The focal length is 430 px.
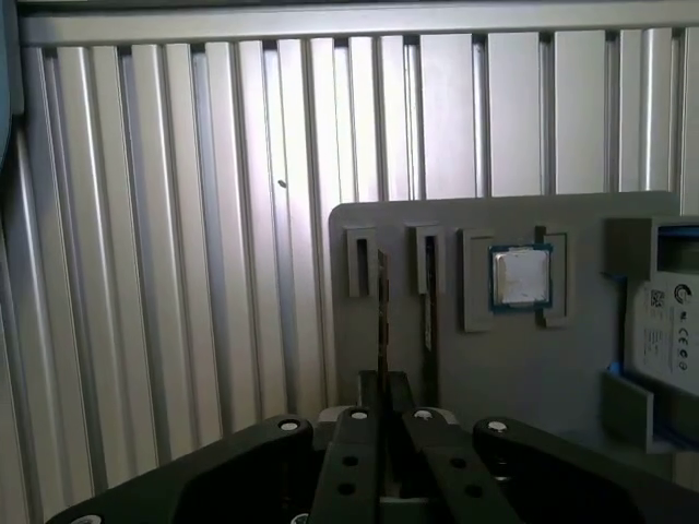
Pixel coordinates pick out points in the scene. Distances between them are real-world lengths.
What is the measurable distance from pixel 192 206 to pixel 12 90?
101mm

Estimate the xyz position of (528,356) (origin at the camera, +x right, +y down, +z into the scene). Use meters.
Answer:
(0.105, 0.053, 0.253)

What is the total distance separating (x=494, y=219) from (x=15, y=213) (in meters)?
0.269

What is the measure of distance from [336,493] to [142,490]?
3.6cm

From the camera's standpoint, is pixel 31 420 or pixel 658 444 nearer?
pixel 658 444

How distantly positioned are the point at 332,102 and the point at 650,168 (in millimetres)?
192

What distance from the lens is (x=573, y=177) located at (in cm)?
25.2

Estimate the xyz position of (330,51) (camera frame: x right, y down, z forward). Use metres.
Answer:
(-0.011, -0.120, 0.238)

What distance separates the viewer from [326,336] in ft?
0.833

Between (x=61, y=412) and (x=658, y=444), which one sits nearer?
(x=658, y=444)

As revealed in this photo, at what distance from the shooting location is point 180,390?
25.3 cm

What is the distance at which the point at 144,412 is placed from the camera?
254 mm

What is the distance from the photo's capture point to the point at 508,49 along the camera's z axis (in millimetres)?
243

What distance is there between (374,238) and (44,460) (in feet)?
0.774

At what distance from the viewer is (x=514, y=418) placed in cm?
25.7

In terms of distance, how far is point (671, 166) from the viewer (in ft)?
0.839

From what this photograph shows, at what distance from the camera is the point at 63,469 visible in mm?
255

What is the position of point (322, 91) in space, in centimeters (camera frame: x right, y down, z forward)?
(-1.5, -9.8, 24.1)

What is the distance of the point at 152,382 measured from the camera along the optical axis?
0.252 m

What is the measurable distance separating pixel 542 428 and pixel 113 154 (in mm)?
296

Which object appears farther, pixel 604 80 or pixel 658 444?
pixel 604 80
